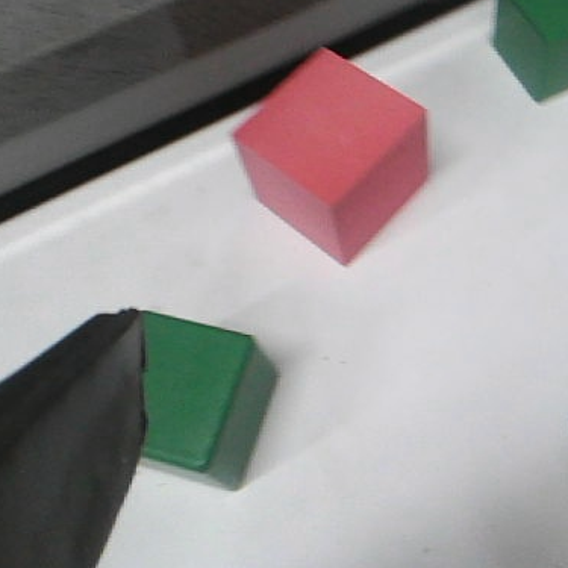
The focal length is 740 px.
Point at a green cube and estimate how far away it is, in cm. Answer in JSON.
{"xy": [203, 396], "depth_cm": 26.5}
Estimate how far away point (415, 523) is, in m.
0.28
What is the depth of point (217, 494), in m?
0.30
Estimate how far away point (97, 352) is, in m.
0.10
